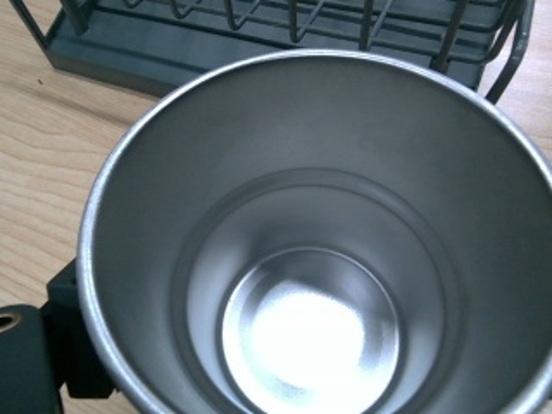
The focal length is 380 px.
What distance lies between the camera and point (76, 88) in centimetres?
21.4

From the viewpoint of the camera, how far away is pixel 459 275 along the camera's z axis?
0.249ft

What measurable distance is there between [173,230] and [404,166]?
5.2 cm

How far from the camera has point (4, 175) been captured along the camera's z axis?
0.598ft

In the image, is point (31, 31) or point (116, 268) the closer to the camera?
point (116, 268)

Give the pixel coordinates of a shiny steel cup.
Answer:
(323, 259)

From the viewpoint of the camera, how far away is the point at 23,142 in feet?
0.634

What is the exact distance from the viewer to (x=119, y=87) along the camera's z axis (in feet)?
0.693

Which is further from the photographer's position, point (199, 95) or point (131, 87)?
point (131, 87)

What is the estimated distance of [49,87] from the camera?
8.51 inches

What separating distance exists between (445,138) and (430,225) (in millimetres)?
21

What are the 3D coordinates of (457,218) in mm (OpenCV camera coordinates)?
(36, 2, 75)

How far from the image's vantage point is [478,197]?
6.9 cm

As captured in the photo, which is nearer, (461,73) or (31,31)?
(461,73)

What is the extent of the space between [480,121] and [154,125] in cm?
5.7

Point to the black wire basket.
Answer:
(282,33)

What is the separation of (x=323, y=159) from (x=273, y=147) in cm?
1.2

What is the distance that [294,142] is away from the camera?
0.086m

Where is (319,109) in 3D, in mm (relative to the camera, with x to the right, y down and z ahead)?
(9, -21, 81)
